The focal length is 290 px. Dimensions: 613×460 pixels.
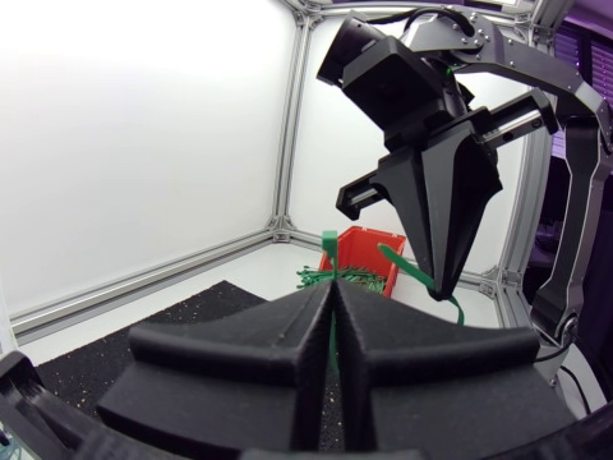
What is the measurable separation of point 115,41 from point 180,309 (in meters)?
0.495

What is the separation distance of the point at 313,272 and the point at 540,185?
23.76 inches

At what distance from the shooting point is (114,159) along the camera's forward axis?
43.7 cm

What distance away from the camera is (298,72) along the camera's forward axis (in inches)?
31.98

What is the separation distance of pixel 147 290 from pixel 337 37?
557 mm

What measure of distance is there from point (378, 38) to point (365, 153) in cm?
63.1

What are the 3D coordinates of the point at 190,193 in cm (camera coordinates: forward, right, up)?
(63.6, -27.1, 8.1)

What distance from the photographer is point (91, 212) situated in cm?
41.9

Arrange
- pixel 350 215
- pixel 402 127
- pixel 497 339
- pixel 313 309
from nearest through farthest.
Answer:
pixel 497 339 → pixel 313 309 → pixel 402 127 → pixel 350 215

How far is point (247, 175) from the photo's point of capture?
800mm

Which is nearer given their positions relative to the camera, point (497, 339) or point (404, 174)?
point (497, 339)

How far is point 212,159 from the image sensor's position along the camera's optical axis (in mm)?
668

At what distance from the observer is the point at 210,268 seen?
687 millimetres

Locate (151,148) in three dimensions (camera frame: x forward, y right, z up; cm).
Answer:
(50.5, -31.4, 15.5)

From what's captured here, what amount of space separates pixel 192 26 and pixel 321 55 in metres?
0.453

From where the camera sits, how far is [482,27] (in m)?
0.162

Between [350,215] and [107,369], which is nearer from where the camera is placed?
[350,215]

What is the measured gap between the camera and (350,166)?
0.827m

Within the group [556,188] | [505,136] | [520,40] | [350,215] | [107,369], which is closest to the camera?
[505,136]

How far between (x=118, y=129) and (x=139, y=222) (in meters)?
0.193

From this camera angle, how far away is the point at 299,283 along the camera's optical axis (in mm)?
678

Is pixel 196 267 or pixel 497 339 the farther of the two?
pixel 196 267

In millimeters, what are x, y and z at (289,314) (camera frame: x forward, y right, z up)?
(64, -4, -19)
